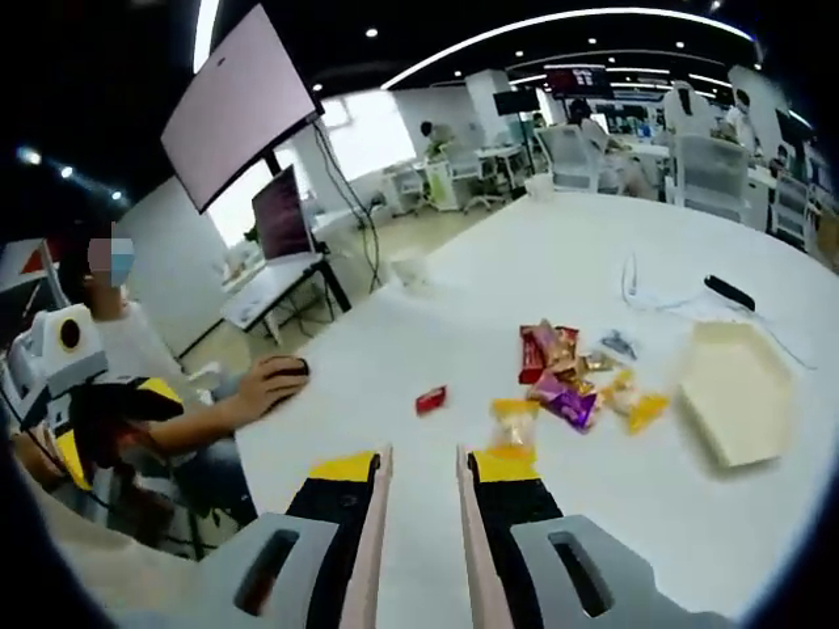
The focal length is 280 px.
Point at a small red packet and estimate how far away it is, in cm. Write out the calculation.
Pixel: (429, 400)
Edges: (415, 408), (446, 393)
Size in the image = sqrt((446 - 415)^2 + (408 - 393)^2) = 34 px
True size: about 4.1 cm
Distance from the camera = focal length * true size / size in the image = 280 * 4.1 / 34 = 33.8 cm
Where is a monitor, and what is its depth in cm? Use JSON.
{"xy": [283, 232], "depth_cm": 65.1}
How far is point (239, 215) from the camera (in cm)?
318.2
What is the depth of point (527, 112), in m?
2.64
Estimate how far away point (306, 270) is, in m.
0.60
